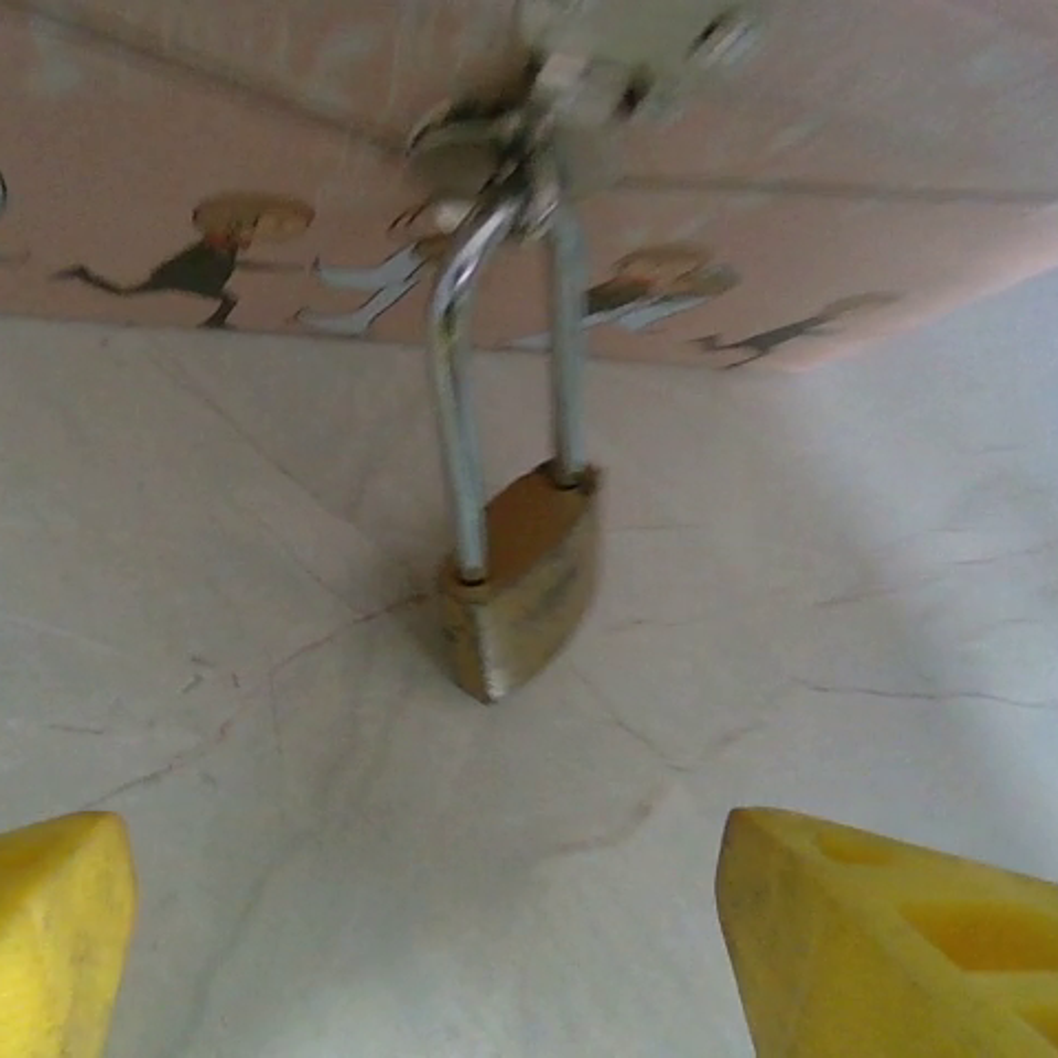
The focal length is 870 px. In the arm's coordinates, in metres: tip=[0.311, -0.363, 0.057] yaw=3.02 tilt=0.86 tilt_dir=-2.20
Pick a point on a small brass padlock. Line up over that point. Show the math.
Small brass padlock: at (519, 591)
Going straight down, the gripper lands at: (310, 840)
Error right in the image ≈ 0.019 m
Error up in the image ≈ 0.033 m
Image right, in the arm's axes = (cos(yaw), sin(yaw)) = (cos(3.02), sin(3.02)) = (-0.993, 0.121)
Image up, in the arm's axes = (-sin(yaw), cos(yaw)) = (-0.121, -0.993)
Move = error right × image right + error up × image up = 0.019 × (-0.993, 0.121) + 0.033 × (-0.121, -0.993) = (-0.023, -0.030) m
Goal = tip + move = (0.311, -0.363) + (-0.023, -0.030) = (0.288, -0.393) m
Distance to move = √((-0.023)² + (-0.030)²) = 0.038 m
Lined up already (within 0.02 m)? 0.038 ≥ 0.02, so no
